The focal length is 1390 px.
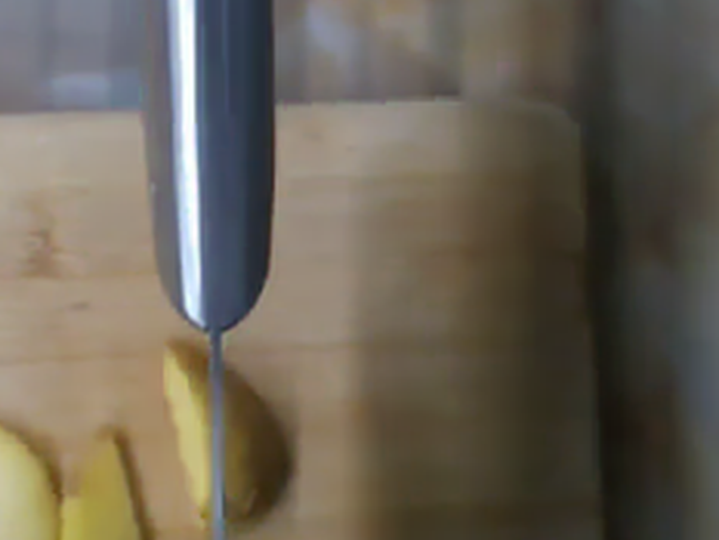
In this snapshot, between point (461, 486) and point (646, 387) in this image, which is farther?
point (646, 387)

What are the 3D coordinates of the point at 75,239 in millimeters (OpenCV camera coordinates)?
(-66, -7, 320)

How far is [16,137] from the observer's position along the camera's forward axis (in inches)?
12.52

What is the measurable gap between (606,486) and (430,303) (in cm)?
7.0

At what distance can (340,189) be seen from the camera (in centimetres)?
33.1

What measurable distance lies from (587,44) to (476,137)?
46mm

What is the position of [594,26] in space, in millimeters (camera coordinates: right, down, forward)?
(60, -63, 362)

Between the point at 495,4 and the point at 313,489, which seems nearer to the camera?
the point at 313,489

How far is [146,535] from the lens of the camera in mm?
321

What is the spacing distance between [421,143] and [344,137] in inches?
0.74

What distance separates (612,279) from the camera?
36.2 centimetres

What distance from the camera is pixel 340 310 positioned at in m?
0.331

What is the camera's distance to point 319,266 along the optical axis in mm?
330

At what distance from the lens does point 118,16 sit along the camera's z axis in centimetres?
34.0

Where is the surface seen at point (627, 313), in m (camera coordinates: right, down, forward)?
(0.068, 0.011, 0.362)

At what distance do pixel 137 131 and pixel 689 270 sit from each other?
146mm

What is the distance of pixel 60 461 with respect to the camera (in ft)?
1.043

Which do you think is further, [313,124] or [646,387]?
[646,387]

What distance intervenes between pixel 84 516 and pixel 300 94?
116 millimetres

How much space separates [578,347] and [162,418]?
0.102m

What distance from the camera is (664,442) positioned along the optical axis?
364 millimetres
